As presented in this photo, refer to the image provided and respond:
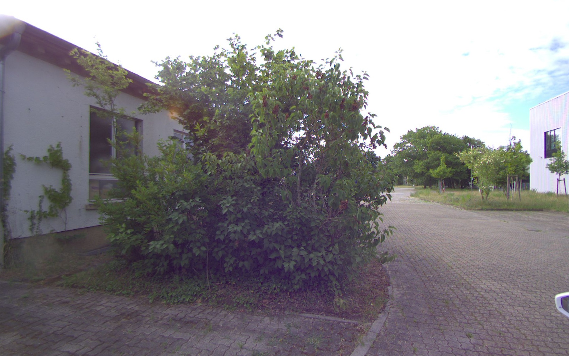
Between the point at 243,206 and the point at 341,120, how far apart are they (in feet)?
6.87

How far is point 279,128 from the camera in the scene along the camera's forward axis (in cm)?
337

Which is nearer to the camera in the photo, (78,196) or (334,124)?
(334,124)

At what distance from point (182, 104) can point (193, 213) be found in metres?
3.01

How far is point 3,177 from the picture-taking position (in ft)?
16.8

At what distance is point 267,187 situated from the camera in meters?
4.71

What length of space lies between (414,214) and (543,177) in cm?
4728

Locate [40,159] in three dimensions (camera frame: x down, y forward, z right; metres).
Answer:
(-0.40, 5.69, -4.81)

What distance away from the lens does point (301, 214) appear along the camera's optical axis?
402 centimetres

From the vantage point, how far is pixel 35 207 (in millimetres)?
5629

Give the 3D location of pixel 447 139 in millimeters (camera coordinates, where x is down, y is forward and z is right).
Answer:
(-9797, 72758, 40175)

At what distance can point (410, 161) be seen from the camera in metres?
79.6

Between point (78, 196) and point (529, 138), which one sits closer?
point (78, 196)

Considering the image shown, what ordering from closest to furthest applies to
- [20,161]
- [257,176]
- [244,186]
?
[257,176], [244,186], [20,161]

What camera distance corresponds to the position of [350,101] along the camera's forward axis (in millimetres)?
3108

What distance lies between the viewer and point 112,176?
453cm

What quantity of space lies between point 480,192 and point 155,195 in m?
21.5

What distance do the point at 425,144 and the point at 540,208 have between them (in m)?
62.4

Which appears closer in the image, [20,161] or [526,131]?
[20,161]

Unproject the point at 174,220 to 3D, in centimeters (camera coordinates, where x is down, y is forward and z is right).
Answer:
(51, 382, -147)

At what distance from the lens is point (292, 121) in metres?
3.46

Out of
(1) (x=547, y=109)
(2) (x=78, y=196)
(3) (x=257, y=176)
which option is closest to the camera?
(3) (x=257, y=176)

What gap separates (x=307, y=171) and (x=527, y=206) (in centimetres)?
2021
